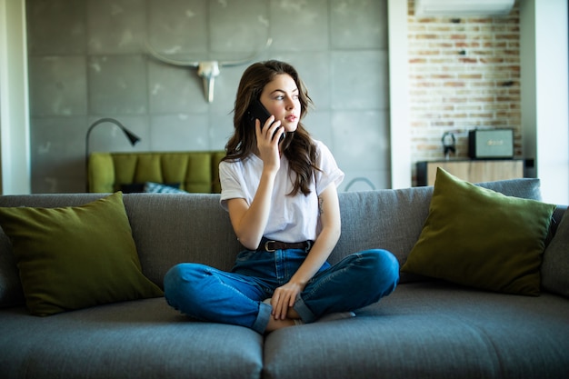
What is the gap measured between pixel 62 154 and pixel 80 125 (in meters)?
0.32

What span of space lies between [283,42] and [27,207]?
3.50 metres

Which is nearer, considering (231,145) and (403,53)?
(231,145)

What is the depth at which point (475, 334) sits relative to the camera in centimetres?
134

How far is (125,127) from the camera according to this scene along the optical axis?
4836 millimetres

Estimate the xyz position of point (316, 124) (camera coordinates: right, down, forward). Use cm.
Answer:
(31, -61, 491)

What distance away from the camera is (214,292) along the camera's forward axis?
150 cm

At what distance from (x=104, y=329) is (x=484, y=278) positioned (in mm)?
1228

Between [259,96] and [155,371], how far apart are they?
1086 mm

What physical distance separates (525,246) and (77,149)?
419 cm

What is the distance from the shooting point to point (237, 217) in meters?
1.80

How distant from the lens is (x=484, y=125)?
5.05 meters

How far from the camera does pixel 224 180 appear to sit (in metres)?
1.89

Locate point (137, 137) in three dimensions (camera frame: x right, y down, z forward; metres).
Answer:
(-1.34, -0.47, 4.70)

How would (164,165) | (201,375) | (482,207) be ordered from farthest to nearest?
1. (164,165)
2. (482,207)
3. (201,375)

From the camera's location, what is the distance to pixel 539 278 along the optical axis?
173 cm

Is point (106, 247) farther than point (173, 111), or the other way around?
point (173, 111)

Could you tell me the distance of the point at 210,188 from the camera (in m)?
4.50

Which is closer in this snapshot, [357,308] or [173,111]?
[357,308]

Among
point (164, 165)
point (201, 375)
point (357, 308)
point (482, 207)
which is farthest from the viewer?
point (164, 165)

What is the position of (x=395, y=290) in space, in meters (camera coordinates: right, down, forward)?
(0.40, 0.37, 1.87)

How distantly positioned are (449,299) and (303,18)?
12.4 feet

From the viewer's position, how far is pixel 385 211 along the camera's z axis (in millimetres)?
2045
